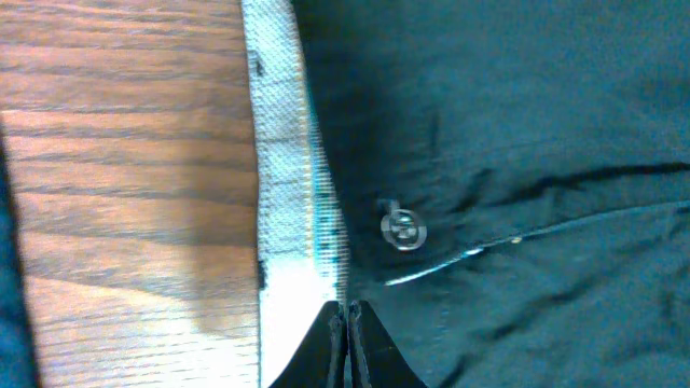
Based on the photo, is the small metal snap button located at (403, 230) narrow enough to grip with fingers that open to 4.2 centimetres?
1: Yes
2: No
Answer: 1
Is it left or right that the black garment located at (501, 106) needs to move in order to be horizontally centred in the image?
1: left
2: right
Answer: 1
